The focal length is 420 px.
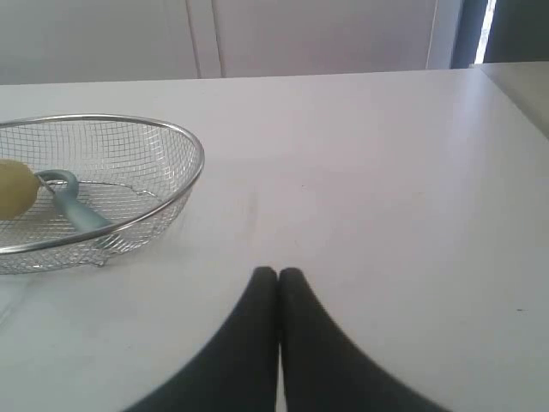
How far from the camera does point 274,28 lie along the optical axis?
104.0 cm

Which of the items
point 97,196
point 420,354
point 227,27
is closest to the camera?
point 420,354

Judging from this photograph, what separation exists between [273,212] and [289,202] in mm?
23

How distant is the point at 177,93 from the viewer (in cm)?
67.5

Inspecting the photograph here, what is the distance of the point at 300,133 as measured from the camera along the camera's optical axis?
0.538 metres

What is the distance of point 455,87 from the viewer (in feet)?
2.096

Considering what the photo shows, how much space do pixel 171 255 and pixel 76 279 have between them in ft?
0.247

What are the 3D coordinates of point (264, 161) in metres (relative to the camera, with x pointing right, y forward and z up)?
(-0.010, 0.484, 0.031)

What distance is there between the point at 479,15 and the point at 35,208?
36.76 inches

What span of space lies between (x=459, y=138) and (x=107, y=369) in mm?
439

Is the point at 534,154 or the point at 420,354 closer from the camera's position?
the point at 420,354

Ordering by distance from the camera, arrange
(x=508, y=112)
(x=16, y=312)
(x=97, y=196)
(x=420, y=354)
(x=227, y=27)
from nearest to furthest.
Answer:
(x=420, y=354) < (x=16, y=312) < (x=97, y=196) < (x=508, y=112) < (x=227, y=27)

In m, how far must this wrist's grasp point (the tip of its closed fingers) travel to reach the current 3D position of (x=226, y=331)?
0.037

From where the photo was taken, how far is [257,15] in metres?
1.026

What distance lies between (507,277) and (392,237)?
0.090 metres

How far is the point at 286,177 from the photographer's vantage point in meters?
0.455

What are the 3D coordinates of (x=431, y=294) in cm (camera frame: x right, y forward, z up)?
(11.6, 31.3, -7.8)

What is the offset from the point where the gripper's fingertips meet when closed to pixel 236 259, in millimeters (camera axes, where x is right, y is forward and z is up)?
(-33, 235, -26)

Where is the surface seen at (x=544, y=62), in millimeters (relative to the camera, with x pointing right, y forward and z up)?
(453, 715, 212)

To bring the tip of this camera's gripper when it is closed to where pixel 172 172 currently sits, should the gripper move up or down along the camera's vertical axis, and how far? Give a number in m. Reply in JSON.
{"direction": "up", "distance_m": 0.050}

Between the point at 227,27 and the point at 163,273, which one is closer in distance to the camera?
the point at 163,273

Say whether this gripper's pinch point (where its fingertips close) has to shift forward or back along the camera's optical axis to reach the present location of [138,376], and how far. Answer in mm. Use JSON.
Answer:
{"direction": "forward", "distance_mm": 151}

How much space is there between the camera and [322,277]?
0.333 m

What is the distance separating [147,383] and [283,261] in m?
0.135

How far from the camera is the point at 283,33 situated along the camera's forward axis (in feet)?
3.428

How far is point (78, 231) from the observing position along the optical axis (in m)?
0.388

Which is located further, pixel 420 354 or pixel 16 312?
pixel 16 312
